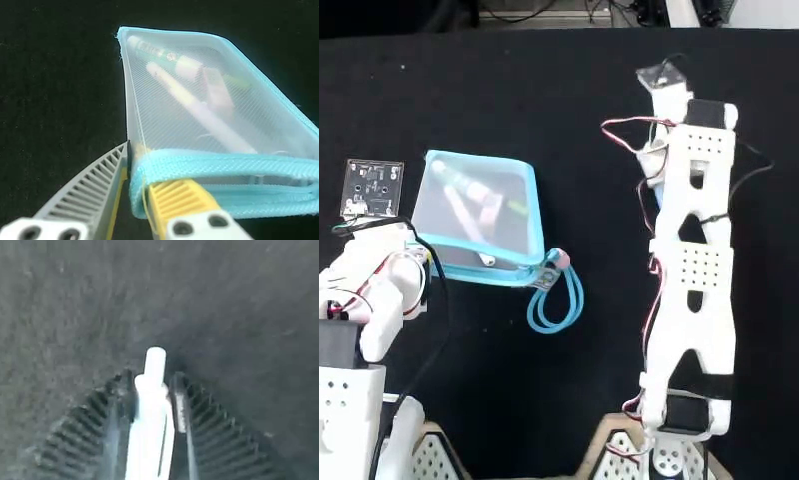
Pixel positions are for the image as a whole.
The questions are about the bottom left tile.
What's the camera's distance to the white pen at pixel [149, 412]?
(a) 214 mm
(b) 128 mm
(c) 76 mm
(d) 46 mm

(b) 128 mm

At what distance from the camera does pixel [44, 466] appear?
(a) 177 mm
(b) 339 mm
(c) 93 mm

(c) 93 mm

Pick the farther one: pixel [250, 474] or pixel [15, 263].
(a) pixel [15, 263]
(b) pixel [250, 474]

(a) pixel [15, 263]

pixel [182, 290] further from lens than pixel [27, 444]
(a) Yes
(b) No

(b) No

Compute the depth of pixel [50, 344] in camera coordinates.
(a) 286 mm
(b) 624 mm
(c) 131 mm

(c) 131 mm

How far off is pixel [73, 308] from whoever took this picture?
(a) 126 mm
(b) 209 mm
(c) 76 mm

(a) 126 mm

